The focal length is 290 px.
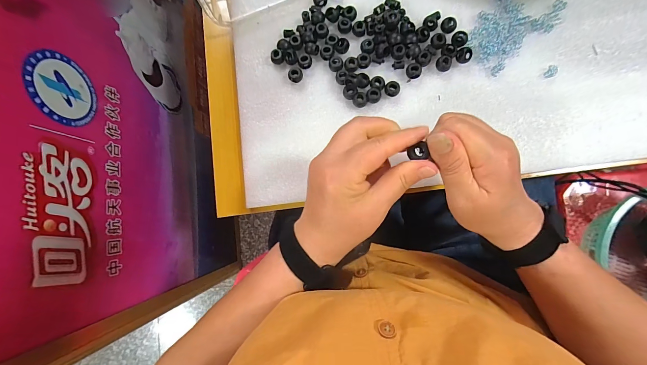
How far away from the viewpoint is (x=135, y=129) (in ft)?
1.545

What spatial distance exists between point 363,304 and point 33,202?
0.360 metres

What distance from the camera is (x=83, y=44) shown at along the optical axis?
393 millimetres

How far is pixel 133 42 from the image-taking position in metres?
0.492

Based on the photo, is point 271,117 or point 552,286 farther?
point 271,117

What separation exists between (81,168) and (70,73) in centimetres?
12.3

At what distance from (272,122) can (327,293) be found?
8.37 inches

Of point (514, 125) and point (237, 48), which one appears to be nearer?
point (514, 125)

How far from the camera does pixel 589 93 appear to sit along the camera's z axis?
327mm

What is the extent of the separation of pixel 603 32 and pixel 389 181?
1.091ft

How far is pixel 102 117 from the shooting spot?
41.2 cm

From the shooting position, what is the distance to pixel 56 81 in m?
0.350

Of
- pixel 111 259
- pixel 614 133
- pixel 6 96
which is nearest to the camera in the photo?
pixel 614 133

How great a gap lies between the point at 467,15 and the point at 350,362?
0.384 m

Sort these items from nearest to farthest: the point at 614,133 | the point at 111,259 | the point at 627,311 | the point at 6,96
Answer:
the point at 627,311, the point at 614,133, the point at 111,259, the point at 6,96

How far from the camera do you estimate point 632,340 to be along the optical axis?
24.2 cm

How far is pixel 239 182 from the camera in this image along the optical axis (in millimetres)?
365

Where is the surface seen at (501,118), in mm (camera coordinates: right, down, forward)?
(208, -75, 335)

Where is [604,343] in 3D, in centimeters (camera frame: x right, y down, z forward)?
(24.4, 13.9, 25.0)

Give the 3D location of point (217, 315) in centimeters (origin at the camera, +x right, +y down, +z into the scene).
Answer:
(-10.6, 13.2, 28.6)

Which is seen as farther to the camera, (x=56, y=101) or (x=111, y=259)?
(x=111, y=259)

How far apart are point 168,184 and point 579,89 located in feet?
2.060

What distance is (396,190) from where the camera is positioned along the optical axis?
0.234 meters
